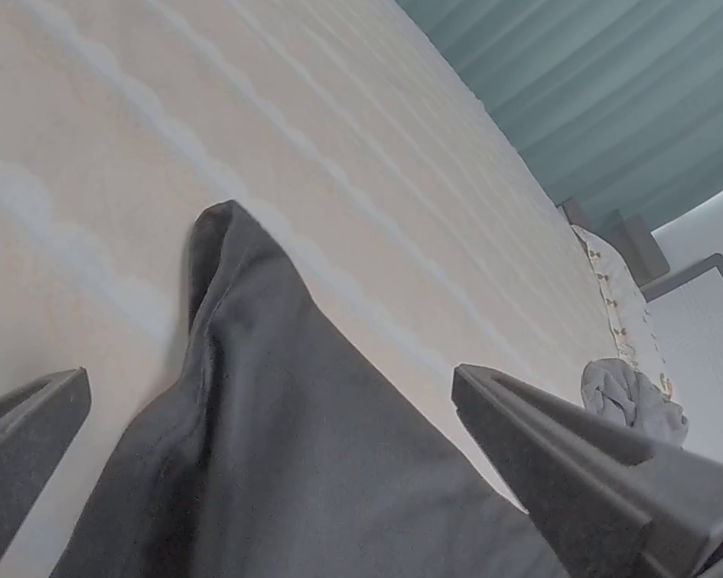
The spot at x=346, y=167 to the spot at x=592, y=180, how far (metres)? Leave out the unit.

1.625

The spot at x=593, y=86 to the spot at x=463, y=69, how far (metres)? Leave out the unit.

0.475

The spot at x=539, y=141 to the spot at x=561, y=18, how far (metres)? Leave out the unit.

0.451

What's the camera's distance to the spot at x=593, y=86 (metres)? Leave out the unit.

1.210

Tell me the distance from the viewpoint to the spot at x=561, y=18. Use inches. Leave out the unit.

41.8

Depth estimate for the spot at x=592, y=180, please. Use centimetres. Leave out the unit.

152.9

